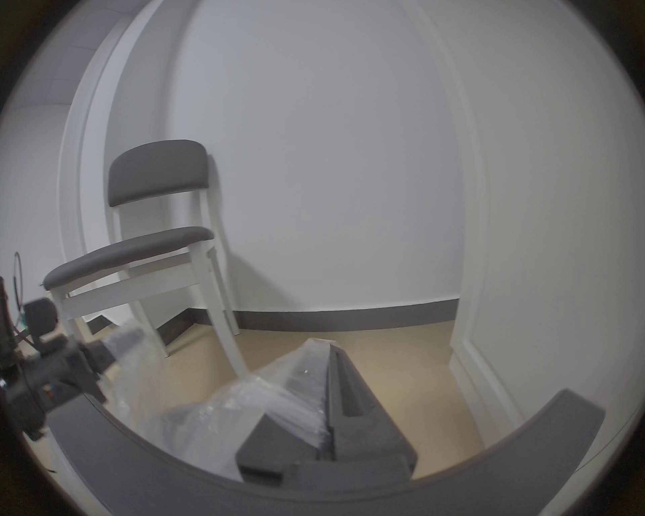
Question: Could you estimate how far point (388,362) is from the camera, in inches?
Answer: 17.5 inches

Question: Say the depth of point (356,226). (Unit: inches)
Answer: 20.6 inches

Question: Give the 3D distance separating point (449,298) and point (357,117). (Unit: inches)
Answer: 27.1 inches

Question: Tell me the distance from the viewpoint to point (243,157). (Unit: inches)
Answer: 20.1 inches

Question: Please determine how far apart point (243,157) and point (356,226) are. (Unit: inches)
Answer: 17.8 inches

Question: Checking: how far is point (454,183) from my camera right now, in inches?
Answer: 17.2 inches

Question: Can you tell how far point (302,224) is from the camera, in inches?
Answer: 21.5 inches

